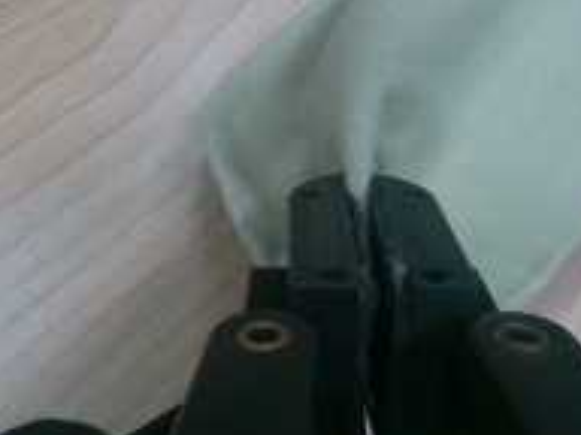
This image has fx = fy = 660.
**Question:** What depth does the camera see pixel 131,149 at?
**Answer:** ~5.4 inches

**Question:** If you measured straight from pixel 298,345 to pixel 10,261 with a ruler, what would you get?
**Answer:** ~3.0 inches

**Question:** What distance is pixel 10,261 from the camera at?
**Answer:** ~5.0 inches

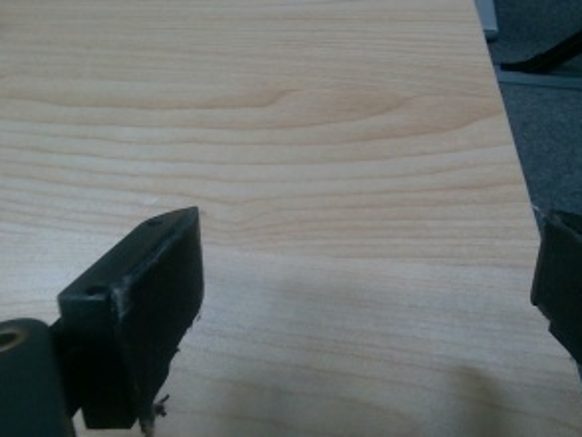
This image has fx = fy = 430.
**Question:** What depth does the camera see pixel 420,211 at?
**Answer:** ~5.7 inches

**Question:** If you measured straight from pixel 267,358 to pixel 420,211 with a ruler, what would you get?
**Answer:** ~2.8 inches

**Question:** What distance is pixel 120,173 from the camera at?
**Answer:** ~6.5 inches

